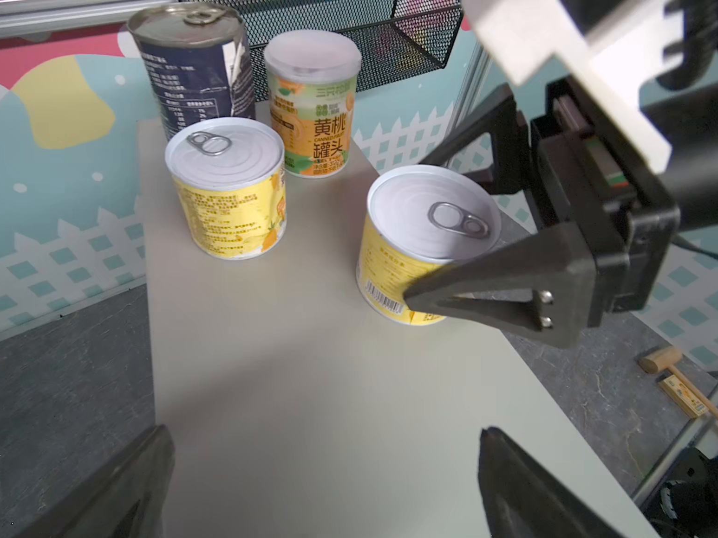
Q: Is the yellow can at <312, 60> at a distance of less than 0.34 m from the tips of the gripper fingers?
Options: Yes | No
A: Yes
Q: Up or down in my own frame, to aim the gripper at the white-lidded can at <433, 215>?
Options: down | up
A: up
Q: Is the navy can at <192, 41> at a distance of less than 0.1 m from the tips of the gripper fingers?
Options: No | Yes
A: No
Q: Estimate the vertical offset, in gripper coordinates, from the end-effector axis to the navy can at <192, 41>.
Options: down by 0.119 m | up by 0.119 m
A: up by 0.119 m
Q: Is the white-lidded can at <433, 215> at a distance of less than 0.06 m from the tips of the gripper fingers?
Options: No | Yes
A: No
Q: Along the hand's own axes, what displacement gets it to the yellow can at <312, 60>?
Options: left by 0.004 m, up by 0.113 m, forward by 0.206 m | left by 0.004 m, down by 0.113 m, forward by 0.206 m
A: left by 0.004 m, up by 0.113 m, forward by 0.206 m
